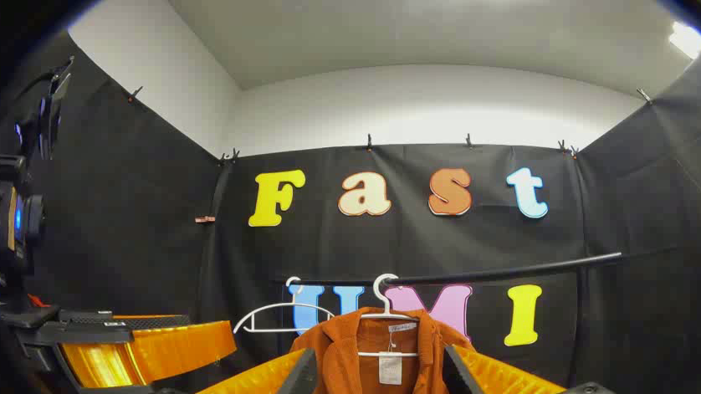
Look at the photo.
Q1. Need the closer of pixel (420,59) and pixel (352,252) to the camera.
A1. pixel (352,252)

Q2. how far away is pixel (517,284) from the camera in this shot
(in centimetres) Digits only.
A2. 88.2

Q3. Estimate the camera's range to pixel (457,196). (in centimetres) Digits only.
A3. 115.9

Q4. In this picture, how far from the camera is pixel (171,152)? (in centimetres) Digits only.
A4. 116.9

